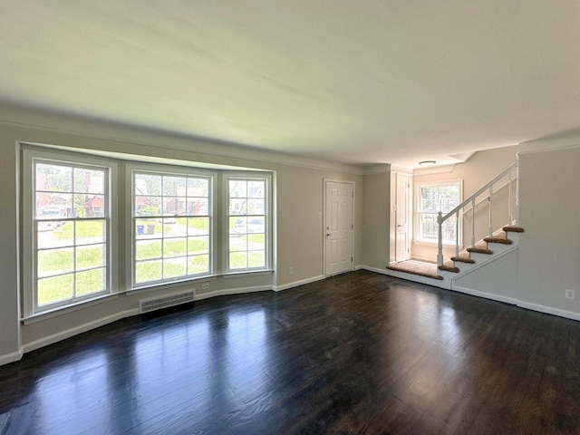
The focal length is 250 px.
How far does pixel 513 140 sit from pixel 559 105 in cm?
138

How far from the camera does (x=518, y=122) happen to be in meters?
2.69

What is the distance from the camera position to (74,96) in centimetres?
207

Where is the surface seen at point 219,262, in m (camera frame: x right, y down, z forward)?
(-1.19, 0.76, 4.23)

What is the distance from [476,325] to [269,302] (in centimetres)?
276

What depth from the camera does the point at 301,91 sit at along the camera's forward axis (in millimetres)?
1981

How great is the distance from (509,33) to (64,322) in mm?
4549

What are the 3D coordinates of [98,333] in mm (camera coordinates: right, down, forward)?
(-2247, 1365, 2922)

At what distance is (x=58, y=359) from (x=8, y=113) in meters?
2.38

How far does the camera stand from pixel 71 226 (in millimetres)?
2906

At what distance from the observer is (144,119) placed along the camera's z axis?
260cm

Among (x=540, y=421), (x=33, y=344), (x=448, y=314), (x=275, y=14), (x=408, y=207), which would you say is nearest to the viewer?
(x=275, y=14)

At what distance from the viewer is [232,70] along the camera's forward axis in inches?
65.7

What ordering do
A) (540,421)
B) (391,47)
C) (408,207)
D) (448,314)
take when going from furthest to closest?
1. (408,207)
2. (448,314)
3. (540,421)
4. (391,47)

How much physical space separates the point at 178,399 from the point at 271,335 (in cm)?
116

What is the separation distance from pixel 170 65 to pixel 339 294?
3845mm

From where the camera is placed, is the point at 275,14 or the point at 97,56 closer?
the point at 275,14

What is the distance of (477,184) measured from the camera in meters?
5.07

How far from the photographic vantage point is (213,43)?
1393 millimetres

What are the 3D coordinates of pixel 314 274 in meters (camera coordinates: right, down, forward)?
(0.50, 1.14, 5.01)

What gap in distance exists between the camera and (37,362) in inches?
94.3

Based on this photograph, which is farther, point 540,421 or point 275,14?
point 540,421

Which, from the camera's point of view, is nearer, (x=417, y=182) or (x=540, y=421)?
(x=540, y=421)
